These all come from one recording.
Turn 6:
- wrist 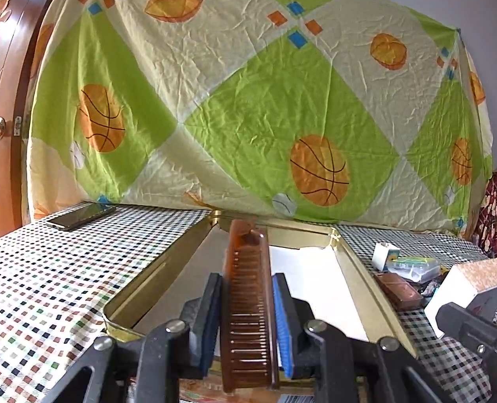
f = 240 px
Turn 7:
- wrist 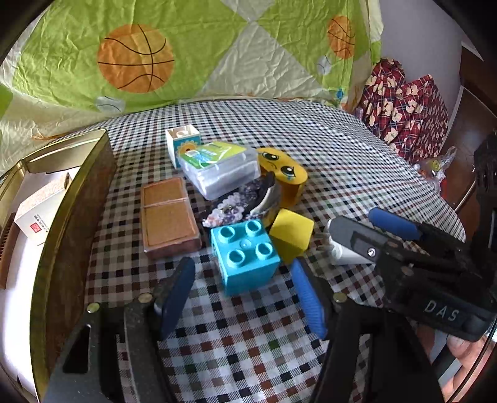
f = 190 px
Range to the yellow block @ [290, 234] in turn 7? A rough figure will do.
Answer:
0.13 metres.
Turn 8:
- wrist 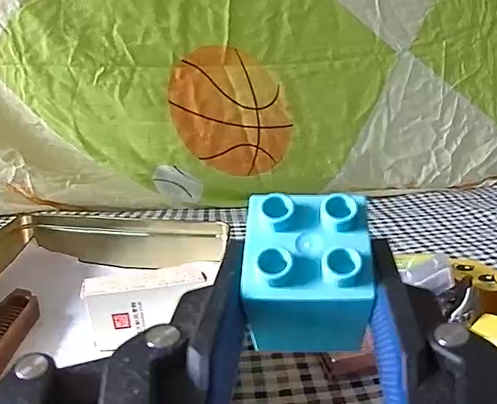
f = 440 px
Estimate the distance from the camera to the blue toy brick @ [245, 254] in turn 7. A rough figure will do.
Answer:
0.10 metres.
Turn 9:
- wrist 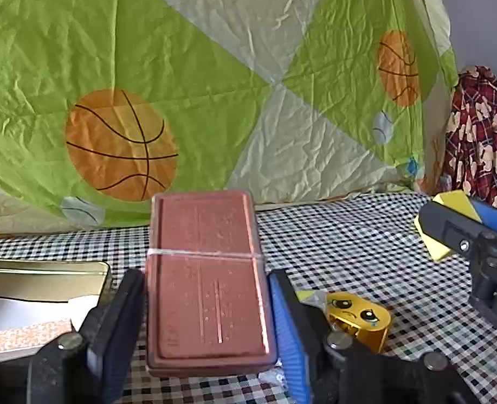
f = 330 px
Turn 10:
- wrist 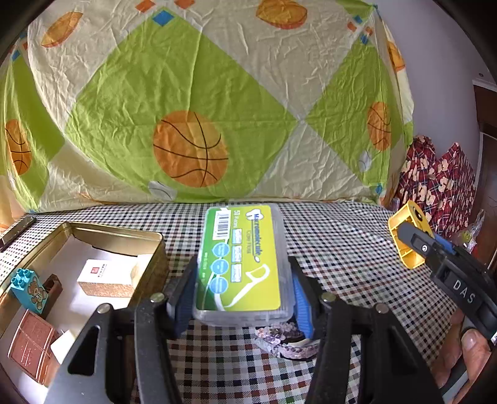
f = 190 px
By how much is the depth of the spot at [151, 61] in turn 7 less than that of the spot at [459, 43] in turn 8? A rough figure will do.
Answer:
0.32 metres.
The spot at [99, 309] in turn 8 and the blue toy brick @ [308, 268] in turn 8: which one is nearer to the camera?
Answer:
The blue toy brick @ [308, 268] in turn 8.
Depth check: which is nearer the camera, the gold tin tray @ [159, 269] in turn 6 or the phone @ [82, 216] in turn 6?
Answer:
The gold tin tray.
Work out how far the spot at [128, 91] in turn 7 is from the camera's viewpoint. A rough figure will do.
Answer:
0.27 metres.
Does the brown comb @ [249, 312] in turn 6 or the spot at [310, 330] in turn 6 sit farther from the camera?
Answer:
The brown comb @ [249, 312] in turn 6.
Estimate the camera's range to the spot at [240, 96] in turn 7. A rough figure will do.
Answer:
0.40 metres.
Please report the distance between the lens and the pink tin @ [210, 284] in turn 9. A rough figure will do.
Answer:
0.11 metres.
